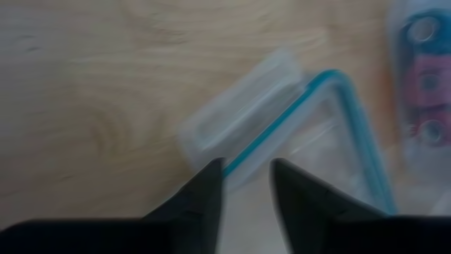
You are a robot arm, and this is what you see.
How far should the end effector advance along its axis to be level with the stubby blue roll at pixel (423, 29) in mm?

Looks like 135 mm.

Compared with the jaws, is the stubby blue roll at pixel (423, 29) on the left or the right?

Right, that's it.

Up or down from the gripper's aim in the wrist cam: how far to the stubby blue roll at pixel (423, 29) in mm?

Roughly 71 mm up.

